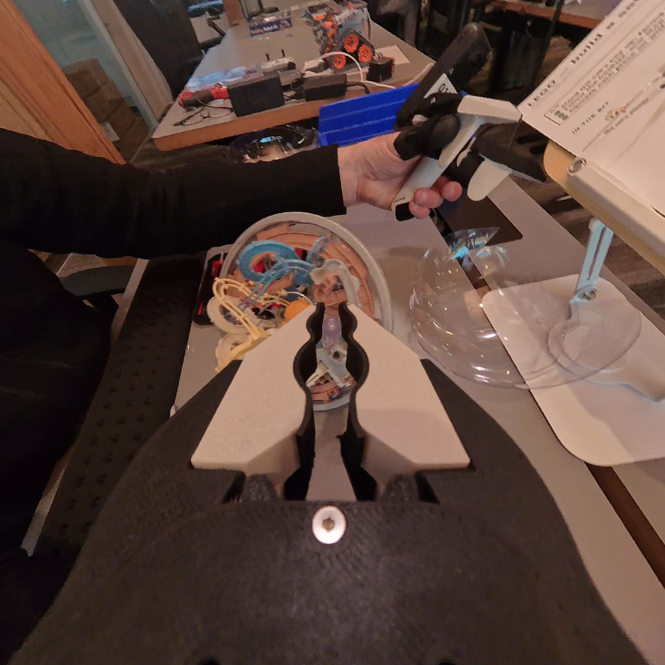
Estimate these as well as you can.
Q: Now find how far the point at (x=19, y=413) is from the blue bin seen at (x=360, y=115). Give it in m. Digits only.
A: 0.794
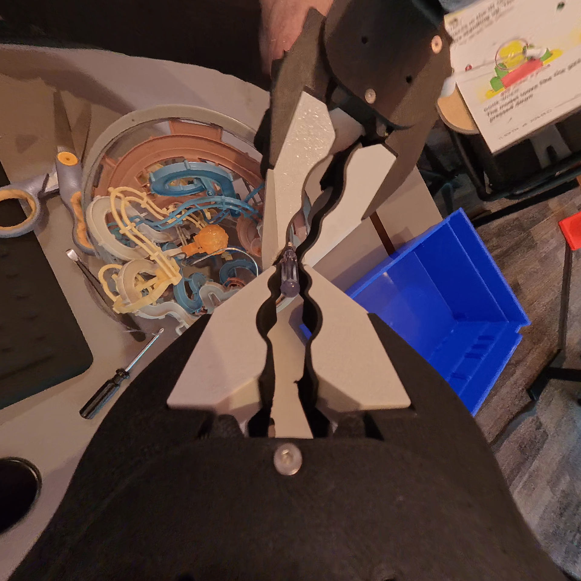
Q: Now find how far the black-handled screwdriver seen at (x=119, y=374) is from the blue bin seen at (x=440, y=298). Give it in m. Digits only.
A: 0.507
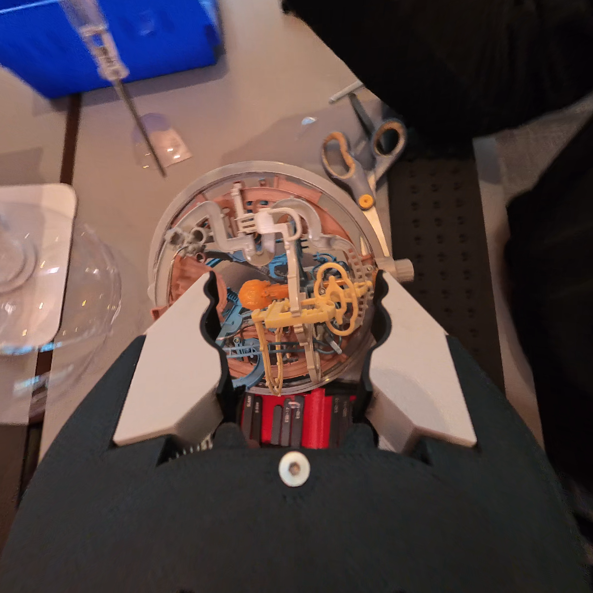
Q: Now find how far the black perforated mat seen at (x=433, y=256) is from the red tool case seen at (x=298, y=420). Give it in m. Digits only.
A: 0.242
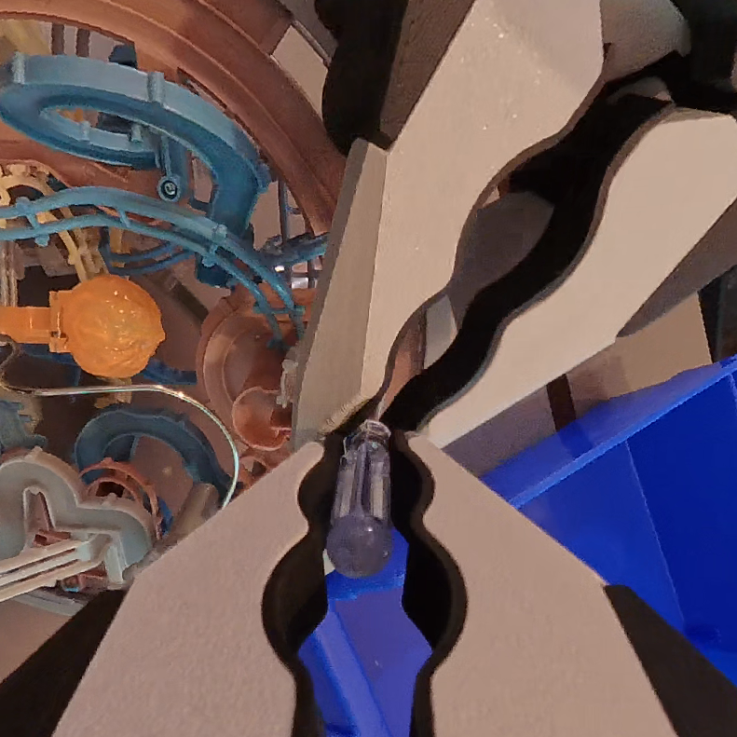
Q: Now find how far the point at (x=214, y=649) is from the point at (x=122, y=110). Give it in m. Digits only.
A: 0.117
